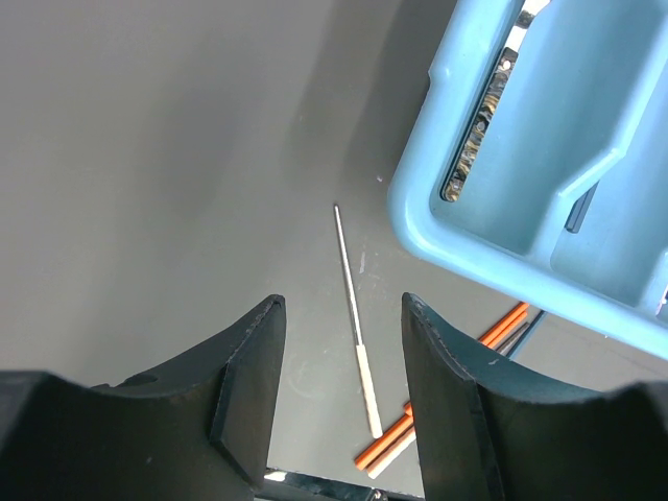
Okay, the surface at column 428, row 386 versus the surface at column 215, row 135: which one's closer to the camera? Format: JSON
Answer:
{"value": "surface at column 428, row 386"}
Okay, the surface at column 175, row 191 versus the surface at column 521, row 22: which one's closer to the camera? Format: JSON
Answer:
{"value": "surface at column 175, row 191"}
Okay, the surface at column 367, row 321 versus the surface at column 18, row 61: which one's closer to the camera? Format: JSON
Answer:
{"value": "surface at column 18, row 61"}
